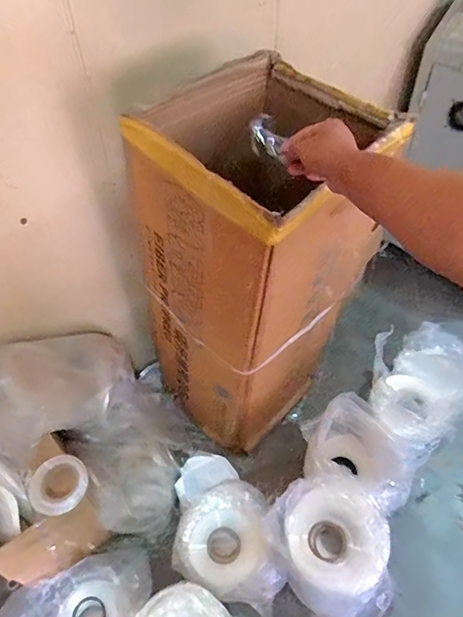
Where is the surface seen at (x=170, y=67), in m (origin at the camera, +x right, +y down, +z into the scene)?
(-0.245, -0.968, 1.783)

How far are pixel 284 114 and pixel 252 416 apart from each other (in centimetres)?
92.1

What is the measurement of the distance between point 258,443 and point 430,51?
6.159 ft

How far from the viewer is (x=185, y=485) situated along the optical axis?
153.7cm

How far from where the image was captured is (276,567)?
1232 mm

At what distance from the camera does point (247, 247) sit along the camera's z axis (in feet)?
2.628

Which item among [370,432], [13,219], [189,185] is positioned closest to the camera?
[189,185]

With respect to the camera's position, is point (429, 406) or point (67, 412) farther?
point (429, 406)

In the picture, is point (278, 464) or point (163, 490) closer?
point (163, 490)

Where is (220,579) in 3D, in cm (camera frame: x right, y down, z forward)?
(-3.0, 73.2, 120.2)

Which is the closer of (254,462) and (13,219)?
(13,219)

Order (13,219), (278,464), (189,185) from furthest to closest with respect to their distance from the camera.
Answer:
1. (278,464)
2. (13,219)
3. (189,185)

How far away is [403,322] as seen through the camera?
6.202 feet

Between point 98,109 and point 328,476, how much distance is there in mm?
1131

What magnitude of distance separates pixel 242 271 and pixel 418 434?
2.920 ft

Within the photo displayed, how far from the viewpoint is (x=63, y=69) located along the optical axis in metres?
1.060

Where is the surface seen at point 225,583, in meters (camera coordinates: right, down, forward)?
(-0.015, 0.740, 1.196)

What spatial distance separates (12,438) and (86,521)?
0.327 meters

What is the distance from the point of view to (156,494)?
4.516ft

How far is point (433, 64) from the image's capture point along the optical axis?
203.6 cm

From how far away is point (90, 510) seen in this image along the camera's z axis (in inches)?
51.19

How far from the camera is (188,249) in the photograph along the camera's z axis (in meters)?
0.976

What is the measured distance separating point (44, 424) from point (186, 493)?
1.794 ft
